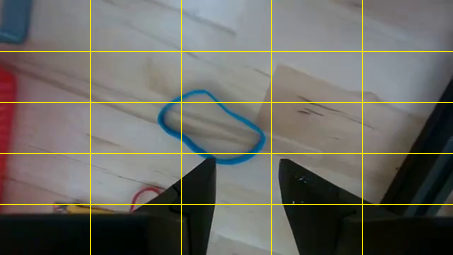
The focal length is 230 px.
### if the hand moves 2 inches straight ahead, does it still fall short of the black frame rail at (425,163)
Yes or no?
no

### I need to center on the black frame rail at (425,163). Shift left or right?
right

